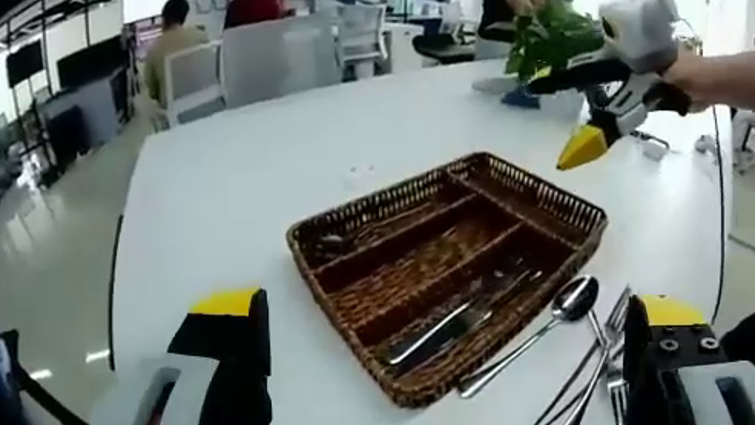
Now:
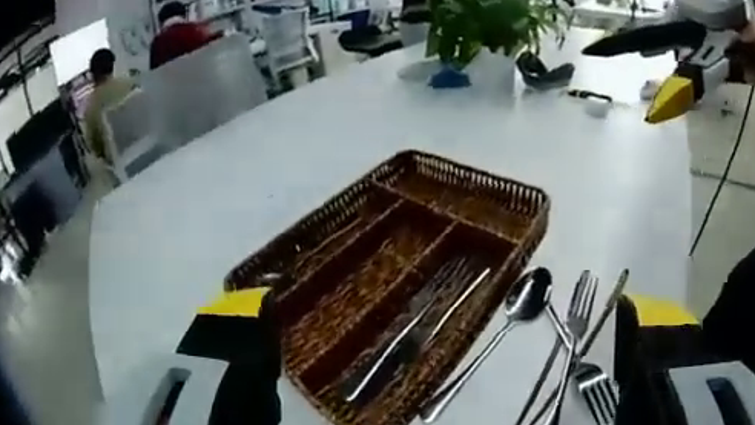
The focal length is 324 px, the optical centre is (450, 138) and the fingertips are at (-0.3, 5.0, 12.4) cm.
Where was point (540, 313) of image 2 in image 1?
[584, 317]
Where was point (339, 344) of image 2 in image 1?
[393, 311]
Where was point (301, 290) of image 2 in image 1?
[360, 257]
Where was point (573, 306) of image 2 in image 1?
[612, 316]
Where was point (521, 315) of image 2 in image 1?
[567, 315]
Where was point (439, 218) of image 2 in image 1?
[507, 217]
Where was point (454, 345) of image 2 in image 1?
[502, 332]
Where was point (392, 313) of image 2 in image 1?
[449, 292]
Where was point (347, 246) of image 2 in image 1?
[413, 226]
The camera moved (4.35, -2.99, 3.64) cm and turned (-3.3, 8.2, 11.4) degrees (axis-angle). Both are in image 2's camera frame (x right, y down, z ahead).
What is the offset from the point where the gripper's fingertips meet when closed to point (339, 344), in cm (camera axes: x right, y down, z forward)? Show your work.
Match in image 1: (393, 311)
Lens distortion: too large to triangulate
Depth ~ 24.5 cm
Right of the camera ~ -10.3 cm
Down from the camera ~ 19.1 cm
Offset = (right, down, depth) - fingertips = (-10.3, 19.1, 24.5) - (-0.3, 5.0, 12.4) = (-10.0, 14.1, 12.1) cm
If I closed now, would that point be between the fingertips? no
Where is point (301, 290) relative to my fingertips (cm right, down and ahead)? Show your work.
Match in image 1: (360, 257)
Lens distortion: too large to triangulate
Depth ~ 29.8 cm
Right of the camera ~ -16.2 cm
Down from the camera ~ 16.5 cm
Offset = (right, down, depth) - fingertips = (-16.2, 16.5, 29.8) - (-0.3, 5.0, 12.4) = (-15.9, 11.5, 17.4) cm
If I closed now, would that point be between the fingertips? no
